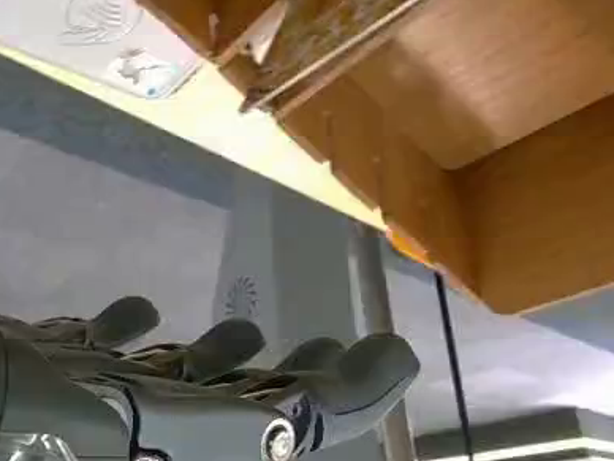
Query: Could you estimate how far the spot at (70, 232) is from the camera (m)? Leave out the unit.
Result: 2.083
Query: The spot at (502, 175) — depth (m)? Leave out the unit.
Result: 0.254
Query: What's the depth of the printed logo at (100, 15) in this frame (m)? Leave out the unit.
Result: 0.242
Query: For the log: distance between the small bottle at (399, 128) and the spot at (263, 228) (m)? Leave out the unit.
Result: small bottle not found
